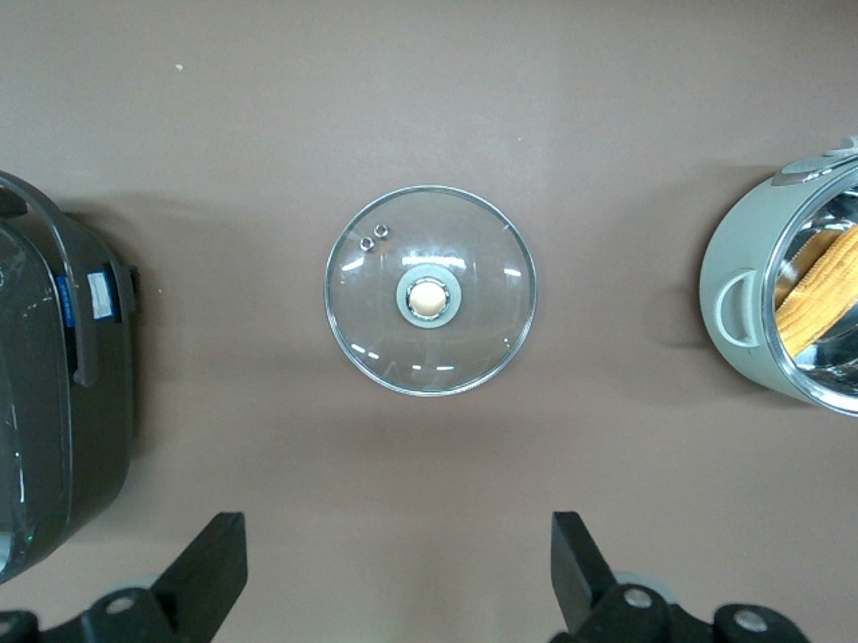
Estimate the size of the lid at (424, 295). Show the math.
Actual size ≈ 23.9 cm
Edge pixels: (355, 365), (504, 216)
Apparent size = √((504 − 355)² + (365 − 216)²) = 211 px
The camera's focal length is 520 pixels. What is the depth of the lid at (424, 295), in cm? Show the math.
Depth = focal length × actual size ÷ apparent size = 520 × 23.9 ÷ 211 = 58.9 cm
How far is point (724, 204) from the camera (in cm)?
57.4
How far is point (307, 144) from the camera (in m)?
0.567
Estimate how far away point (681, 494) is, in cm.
62.9
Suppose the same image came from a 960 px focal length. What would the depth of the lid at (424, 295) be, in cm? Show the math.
Depth = focal length × actual size ÷ apparent size = 960 × 23.9 ÷ 211 = 108.7 cm
